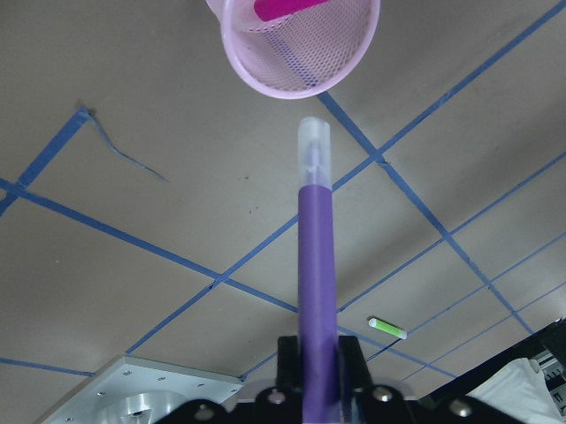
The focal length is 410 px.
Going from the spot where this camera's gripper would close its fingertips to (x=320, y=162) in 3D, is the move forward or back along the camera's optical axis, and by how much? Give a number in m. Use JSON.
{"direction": "forward", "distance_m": 0.025}

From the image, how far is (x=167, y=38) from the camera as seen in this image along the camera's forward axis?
0.299m

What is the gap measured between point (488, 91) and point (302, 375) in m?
0.410

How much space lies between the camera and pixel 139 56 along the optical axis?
30.2 centimetres

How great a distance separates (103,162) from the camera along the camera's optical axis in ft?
1.162

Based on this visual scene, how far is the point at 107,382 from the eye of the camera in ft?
1.904

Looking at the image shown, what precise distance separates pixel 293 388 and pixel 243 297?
0.453m

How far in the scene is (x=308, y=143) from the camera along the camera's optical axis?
190 millimetres

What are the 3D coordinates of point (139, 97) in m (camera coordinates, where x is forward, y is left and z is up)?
(0.324, 0.115, 0.092)

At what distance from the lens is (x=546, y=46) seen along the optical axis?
0.412m

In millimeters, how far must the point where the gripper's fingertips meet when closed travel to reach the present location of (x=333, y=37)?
201

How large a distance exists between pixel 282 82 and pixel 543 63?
0.329 m

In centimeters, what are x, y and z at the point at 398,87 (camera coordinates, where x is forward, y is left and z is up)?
(39.2, -10.8, 12.1)

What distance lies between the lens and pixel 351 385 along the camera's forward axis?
0.393ft

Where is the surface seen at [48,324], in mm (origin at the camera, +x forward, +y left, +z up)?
(478, 277, -130)

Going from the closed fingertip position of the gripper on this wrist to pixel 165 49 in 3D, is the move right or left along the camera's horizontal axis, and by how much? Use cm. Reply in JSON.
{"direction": "left", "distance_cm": 10.1}

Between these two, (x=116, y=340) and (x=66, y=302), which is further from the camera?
(x=116, y=340)

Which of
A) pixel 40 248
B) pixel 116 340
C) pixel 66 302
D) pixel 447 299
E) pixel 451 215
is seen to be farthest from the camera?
pixel 447 299

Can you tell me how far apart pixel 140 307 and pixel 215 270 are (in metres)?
0.105

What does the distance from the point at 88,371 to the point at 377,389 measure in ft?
1.882

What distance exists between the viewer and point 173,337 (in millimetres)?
576

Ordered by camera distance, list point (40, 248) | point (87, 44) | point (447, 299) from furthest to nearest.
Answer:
1. point (447, 299)
2. point (40, 248)
3. point (87, 44)

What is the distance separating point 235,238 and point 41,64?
0.840 ft

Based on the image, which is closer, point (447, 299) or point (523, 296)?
point (447, 299)

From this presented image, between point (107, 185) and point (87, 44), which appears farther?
point (107, 185)

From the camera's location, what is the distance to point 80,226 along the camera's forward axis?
15.47 inches

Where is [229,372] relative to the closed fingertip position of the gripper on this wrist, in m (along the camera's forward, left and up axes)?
(0.544, 0.108, -0.215)
